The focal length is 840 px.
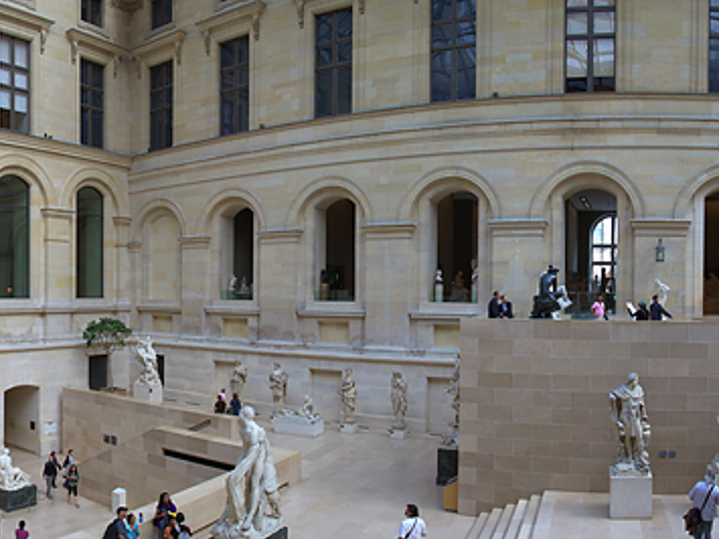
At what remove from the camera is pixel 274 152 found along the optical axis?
28733 millimetres

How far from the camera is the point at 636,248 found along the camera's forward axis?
2245cm

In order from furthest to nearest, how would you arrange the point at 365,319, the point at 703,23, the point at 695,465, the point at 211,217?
1. the point at 211,217
2. the point at 365,319
3. the point at 703,23
4. the point at 695,465

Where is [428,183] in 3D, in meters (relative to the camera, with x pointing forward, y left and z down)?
(24.96, -2.16, -2.57)

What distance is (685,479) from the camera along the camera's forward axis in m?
16.1

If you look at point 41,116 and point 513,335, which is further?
point 41,116

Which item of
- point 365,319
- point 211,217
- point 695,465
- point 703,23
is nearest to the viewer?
point 695,465

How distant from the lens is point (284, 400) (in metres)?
27.6

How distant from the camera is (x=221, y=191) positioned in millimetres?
30828

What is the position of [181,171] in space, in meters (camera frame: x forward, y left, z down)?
(32.60, 6.34, -3.69)

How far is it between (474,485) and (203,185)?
1792cm

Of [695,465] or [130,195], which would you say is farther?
[130,195]

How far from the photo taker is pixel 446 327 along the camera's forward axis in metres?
25.0

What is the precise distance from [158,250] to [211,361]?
5734 mm

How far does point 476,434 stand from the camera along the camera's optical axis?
17340mm

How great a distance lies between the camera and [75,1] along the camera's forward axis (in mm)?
33376

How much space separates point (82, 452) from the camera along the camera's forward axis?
30784 millimetres

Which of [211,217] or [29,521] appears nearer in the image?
[29,521]

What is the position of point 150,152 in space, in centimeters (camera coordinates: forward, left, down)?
(3403, 774, -454)

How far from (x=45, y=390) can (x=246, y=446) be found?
20.2m

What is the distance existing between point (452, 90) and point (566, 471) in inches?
495

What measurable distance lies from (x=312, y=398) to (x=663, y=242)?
39.1 ft

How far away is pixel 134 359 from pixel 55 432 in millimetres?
3487
